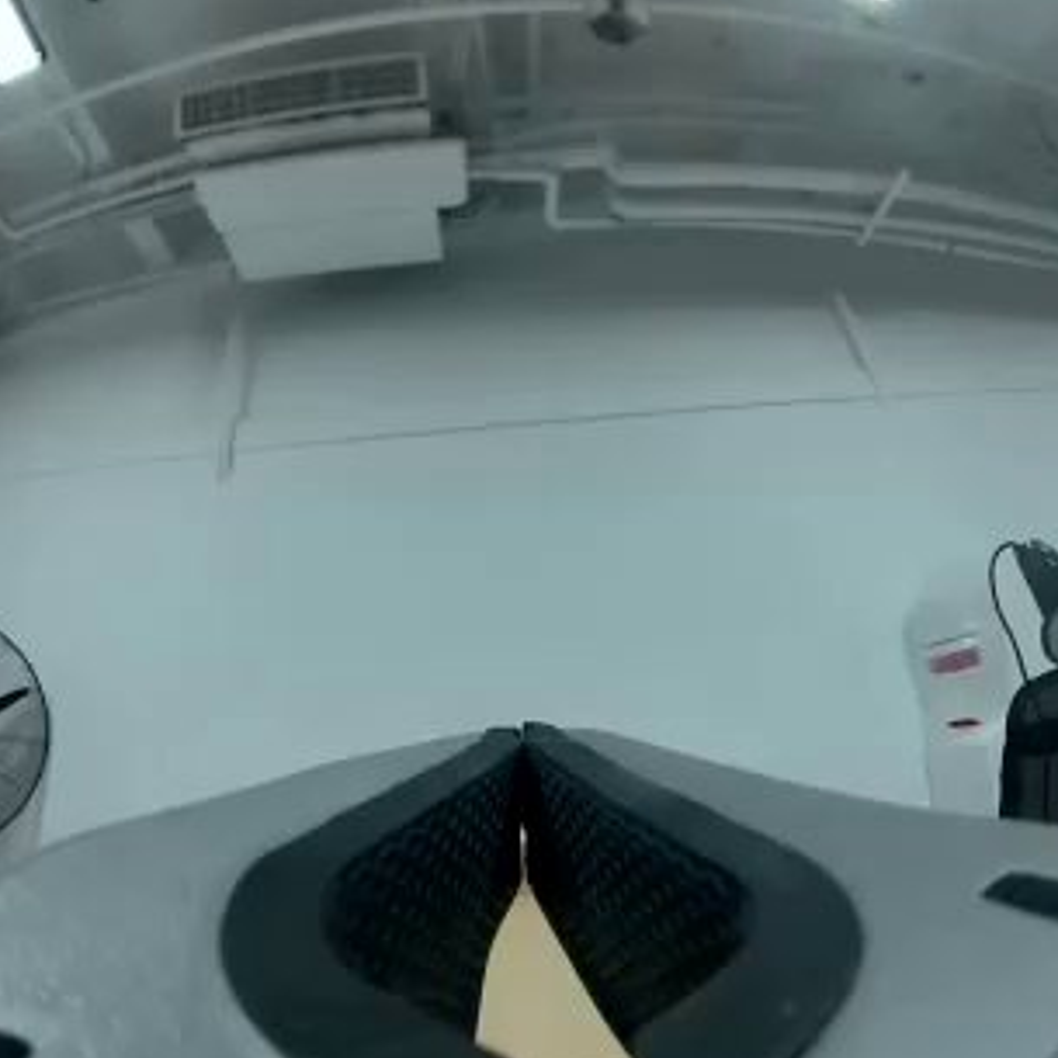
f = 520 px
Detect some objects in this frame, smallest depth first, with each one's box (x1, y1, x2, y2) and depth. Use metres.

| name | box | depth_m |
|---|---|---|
| white air conditioner | [173, 52, 427, 146] | 1.428 |
| white air conditioner | [194, 142, 468, 281] | 1.755 |

